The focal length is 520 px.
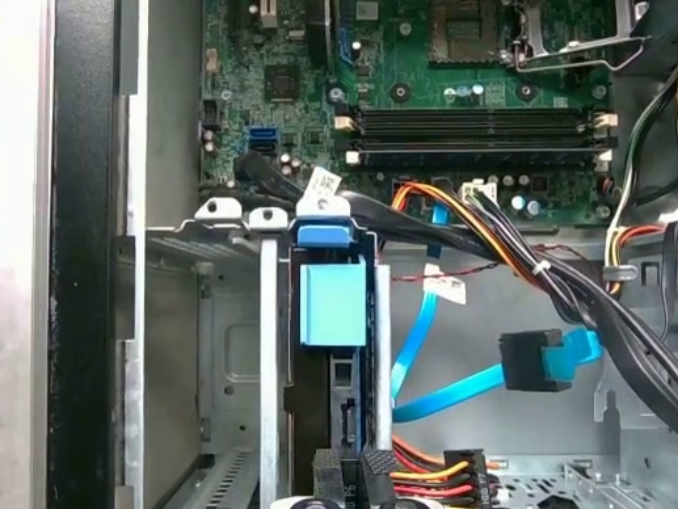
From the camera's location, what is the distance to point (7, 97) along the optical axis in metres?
0.336

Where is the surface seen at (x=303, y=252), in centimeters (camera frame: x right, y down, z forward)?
(-1.2, -0.1, 17.2)

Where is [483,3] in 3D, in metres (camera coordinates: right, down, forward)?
(0.087, -0.151, 0.321)

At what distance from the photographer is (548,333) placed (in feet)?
0.625

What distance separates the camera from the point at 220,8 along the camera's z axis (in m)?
0.321

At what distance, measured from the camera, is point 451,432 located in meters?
0.320

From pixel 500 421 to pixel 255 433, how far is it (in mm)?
151

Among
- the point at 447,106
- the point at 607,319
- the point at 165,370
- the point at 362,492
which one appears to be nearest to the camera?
the point at 362,492

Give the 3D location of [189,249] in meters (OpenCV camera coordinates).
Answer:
(-0.072, -0.002, 0.248)

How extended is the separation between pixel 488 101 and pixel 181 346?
0.228 metres

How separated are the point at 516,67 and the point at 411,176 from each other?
92 millimetres

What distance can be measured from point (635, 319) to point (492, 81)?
0.533ft

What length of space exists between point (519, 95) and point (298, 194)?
161 mm

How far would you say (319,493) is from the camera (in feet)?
0.428

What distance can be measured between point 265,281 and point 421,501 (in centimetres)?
8.4

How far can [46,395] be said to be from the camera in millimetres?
149

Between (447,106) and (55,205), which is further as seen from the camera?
(447,106)

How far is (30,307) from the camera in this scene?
0.324 metres

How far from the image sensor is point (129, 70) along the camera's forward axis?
0.161 m

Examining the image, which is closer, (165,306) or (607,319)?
(607,319)

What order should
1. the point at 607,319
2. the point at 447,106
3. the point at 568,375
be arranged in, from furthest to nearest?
the point at 447,106 → the point at 607,319 → the point at 568,375

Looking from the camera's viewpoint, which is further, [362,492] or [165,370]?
[165,370]

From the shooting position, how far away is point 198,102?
1.029ft
